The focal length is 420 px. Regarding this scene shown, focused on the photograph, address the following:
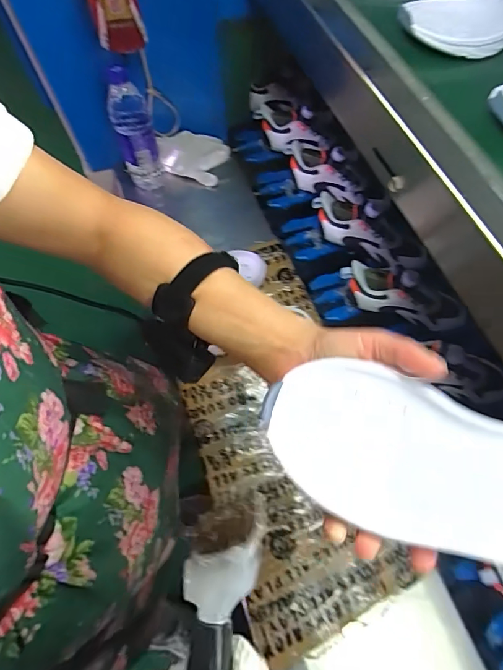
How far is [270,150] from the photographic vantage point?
901 millimetres

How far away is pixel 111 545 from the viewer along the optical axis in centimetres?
39.3

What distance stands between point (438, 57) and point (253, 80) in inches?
21.79

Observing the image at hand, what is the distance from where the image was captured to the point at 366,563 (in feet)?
1.82

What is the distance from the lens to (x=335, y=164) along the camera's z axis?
0.77 m

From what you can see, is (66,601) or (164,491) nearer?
(66,601)

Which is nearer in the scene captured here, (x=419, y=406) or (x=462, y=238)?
(x=419, y=406)

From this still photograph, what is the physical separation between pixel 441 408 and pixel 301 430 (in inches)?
3.31

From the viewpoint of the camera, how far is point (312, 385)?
261mm

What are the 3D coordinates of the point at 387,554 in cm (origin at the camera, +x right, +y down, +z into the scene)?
(18.1, 27.9, 55.6)

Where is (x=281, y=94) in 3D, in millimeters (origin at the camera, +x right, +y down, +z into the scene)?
(71, -536, 890)

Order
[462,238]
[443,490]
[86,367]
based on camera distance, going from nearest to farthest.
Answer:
[443,490] → [86,367] → [462,238]

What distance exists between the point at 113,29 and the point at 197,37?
211mm

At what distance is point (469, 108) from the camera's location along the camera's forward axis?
14.70 inches

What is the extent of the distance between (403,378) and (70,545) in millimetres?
283

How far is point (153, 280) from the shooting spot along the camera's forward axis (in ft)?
1.18

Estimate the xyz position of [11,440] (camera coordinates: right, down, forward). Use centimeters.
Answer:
(-11.3, 4.9, 23.3)

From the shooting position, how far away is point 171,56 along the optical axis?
0.80 m

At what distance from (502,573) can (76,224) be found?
0.60 m

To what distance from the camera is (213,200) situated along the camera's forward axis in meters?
0.84

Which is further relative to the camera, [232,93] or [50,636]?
[232,93]

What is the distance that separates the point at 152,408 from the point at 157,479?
0.241 ft

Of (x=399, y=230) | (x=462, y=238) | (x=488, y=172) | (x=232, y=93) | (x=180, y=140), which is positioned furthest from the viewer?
(x=232, y=93)
